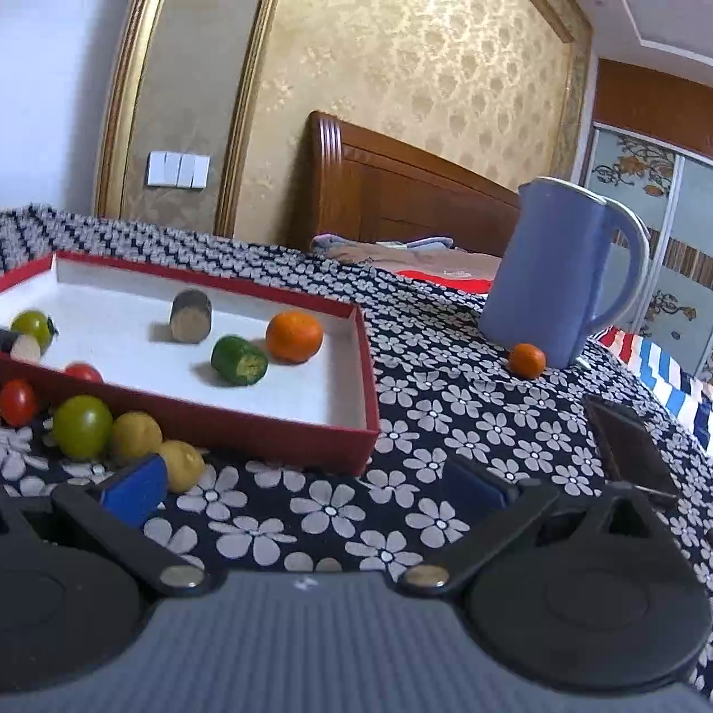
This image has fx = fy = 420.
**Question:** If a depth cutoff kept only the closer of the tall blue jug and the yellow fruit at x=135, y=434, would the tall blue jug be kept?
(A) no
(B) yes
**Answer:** (A) no

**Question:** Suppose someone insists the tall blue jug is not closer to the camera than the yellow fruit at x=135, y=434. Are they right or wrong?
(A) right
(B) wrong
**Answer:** (A) right

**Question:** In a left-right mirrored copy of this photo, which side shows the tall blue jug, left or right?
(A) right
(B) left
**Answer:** (B) left

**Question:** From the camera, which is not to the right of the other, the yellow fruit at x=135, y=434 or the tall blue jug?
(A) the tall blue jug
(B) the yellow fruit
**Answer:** (B) the yellow fruit

